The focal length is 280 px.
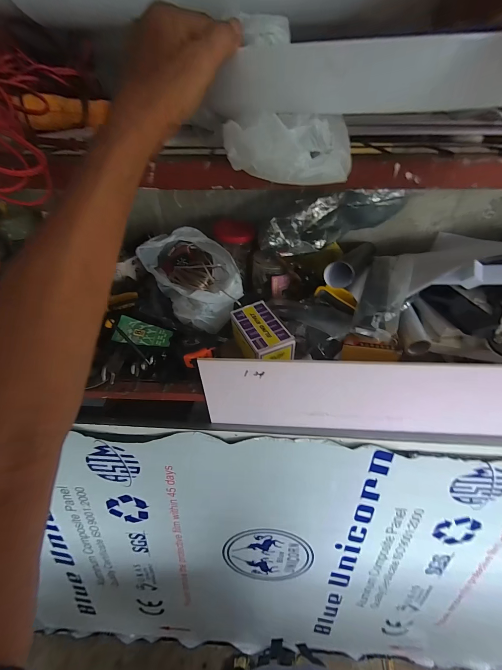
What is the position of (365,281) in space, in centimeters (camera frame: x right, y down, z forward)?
(27.0, -12.7, 66.4)

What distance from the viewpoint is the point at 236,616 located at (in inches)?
39.70

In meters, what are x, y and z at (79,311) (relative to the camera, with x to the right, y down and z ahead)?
(-0.122, -0.017, 0.196)

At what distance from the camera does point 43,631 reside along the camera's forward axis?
3.104 ft

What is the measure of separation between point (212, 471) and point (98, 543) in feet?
1.439

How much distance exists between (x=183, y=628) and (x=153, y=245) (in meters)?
1.338

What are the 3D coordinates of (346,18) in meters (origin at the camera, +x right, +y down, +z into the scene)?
(0.100, -0.333, 0.297)

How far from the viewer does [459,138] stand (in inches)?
11.70

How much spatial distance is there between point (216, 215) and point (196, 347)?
416 millimetres

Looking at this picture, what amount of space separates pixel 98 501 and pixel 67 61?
0.882 metres

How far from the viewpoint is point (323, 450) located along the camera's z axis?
1124 millimetres

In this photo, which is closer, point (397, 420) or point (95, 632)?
point (397, 420)

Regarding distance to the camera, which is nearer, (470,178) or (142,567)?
(470,178)

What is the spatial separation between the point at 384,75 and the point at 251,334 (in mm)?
375

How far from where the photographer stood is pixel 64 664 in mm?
954

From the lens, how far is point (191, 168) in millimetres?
270

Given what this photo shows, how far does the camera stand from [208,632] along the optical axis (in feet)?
3.277

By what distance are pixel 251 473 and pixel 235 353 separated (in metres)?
0.733

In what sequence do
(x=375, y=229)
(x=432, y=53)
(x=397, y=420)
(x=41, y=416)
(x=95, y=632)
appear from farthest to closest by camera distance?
1. (x=95, y=632)
2. (x=375, y=229)
3. (x=397, y=420)
4. (x=432, y=53)
5. (x=41, y=416)

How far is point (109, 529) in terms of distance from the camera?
2.452 feet

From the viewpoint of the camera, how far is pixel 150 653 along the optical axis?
0.997 metres

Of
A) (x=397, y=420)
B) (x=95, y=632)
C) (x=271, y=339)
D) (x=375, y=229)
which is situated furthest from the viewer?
(x=95, y=632)

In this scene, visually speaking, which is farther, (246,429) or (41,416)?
(246,429)
